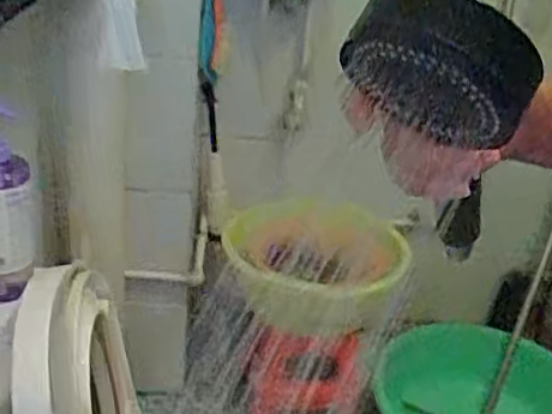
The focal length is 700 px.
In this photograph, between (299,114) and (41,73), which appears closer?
(41,73)

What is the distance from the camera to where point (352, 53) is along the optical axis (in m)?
0.327

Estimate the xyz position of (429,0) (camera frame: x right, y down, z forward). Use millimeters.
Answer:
(66, -89, 308)

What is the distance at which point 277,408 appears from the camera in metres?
2.003

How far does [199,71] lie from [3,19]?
2.966 ft

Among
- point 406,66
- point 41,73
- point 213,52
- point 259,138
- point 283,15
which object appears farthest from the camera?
point 259,138

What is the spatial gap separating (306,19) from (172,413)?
3.732 feet

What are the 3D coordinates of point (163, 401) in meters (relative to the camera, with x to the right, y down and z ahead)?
(-0.302, 0.523, 1.874)

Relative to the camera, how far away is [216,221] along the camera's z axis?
2155 millimetres

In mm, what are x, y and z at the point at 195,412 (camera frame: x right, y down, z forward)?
(-223, 564, 1916)

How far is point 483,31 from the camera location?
0.333m

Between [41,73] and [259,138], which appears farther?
[259,138]

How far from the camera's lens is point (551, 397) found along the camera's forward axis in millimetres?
1874

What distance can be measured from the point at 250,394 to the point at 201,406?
0.146 m

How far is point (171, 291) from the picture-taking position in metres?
1.753

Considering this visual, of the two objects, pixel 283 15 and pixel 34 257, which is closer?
pixel 34 257

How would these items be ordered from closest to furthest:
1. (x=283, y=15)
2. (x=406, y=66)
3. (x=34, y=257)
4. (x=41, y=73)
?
1. (x=406, y=66)
2. (x=34, y=257)
3. (x=41, y=73)
4. (x=283, y=15)

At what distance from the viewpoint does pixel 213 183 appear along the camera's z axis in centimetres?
209.9

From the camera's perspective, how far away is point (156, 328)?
5.796ft

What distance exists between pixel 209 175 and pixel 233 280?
387mm

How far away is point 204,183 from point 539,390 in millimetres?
1088

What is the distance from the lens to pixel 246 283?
186.3cm

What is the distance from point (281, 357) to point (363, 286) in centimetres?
42.3
